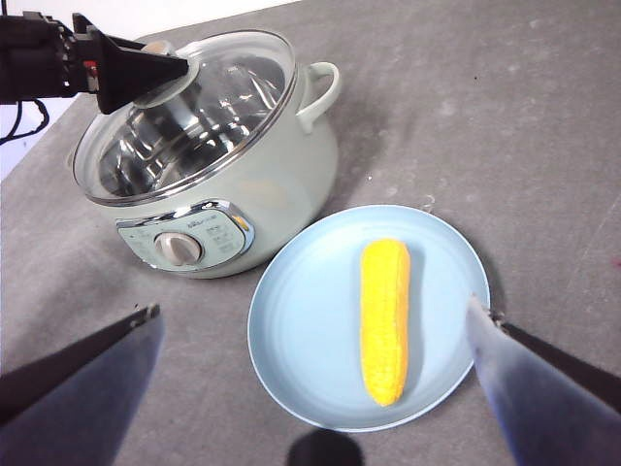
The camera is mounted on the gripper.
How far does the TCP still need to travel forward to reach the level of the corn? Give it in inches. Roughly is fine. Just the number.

6

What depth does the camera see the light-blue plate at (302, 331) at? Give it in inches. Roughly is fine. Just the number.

15

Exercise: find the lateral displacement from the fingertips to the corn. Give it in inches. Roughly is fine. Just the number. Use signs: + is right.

2

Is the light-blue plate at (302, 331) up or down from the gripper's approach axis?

down

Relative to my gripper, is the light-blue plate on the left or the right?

left

